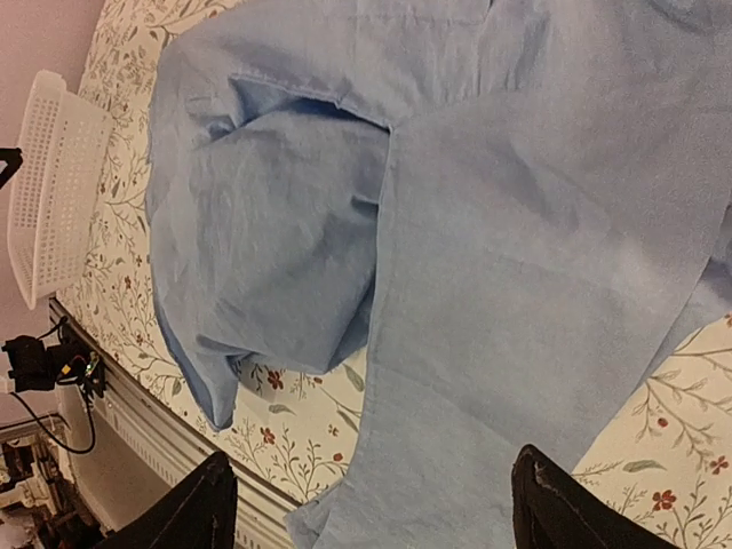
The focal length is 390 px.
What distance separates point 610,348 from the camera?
0.670 feet

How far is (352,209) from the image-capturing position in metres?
0.212

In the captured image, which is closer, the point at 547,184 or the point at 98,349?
the point at 547,184

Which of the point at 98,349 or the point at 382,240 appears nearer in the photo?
the point at 382,240

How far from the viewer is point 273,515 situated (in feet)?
1.150

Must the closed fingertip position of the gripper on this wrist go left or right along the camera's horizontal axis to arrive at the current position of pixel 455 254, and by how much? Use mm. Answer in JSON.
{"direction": "right", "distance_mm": 49}

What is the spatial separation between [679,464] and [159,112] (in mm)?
594

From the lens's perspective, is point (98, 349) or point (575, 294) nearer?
point (575, 294)

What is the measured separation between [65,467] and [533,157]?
4.112 ft

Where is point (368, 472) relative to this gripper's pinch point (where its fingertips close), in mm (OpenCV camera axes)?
(-1, 110, 194)

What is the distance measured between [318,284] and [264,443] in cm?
20.7

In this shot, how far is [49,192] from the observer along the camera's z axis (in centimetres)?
40.0

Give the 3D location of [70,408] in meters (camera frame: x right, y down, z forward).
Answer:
(-0.655, 0.300, 0.650)

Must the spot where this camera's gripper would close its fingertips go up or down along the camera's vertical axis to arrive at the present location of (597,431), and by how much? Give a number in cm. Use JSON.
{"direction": "down", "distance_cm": 5.1}

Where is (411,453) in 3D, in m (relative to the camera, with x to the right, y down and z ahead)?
(0.033, 0.136, 0.272)

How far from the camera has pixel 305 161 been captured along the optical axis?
227 millimetres

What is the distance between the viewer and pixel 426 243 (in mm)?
220

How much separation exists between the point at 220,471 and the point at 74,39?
89.7cm

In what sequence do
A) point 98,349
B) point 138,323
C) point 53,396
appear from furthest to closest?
point 53,396 > point 98,349 > point 138,323

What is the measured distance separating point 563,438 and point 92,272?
0.651 meters

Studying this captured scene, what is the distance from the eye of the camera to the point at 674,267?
0.600ft

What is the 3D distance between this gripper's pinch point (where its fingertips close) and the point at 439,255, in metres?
0.149

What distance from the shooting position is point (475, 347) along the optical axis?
246 millimetres

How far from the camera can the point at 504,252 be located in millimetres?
216

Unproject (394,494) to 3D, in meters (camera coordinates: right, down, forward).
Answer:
(0.021, 0.179, 0.280)

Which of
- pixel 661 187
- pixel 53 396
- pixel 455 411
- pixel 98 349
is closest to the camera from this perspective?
pixel 661 187

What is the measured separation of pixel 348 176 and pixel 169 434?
42.1 centimetres
